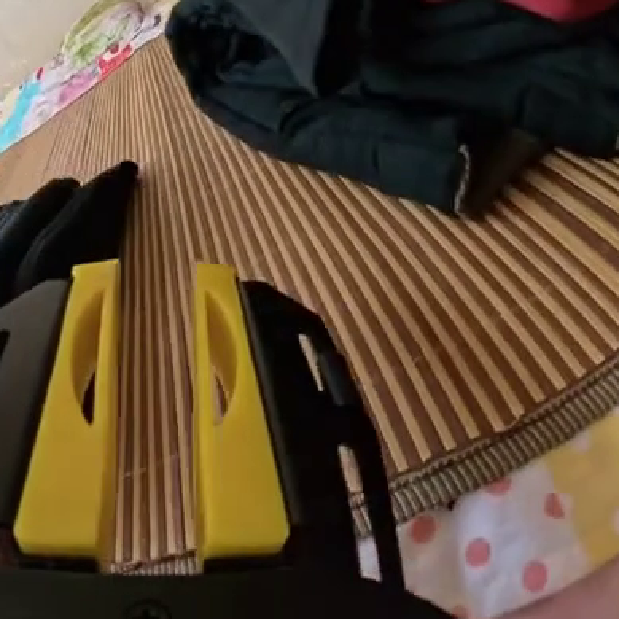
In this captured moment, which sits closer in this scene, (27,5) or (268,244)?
(268,244)

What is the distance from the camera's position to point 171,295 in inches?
10.78

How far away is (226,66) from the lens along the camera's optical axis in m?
0.363

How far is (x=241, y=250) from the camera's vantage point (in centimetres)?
27.5

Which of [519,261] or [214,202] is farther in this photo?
[214,202]

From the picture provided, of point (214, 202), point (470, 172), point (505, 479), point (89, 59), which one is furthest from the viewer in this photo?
point (89, 59)

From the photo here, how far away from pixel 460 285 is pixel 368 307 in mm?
44

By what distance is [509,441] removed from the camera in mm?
167

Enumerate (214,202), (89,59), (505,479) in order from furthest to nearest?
(89,59) → (214,202) → (505,479)

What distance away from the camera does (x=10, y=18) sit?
3.814 feet

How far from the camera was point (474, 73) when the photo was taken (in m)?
0.217

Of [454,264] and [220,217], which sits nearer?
[454,264]

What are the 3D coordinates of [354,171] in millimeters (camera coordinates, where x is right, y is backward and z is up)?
(30, -268, 82)

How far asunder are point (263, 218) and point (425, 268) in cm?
11.4

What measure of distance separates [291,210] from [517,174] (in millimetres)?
135

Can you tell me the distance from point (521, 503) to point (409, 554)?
4.4 centimetres

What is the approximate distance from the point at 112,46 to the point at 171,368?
3.636ft

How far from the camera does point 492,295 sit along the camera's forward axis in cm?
20.0

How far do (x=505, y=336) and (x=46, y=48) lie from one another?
1.794m

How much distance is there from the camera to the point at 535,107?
8.29 inches

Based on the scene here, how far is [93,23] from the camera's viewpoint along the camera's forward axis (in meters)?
1.049

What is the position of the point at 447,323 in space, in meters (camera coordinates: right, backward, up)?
(0.061, -0.200, -0.007)

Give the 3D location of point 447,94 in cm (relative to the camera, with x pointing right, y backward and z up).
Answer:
(8.4, -23.5, 11.4)
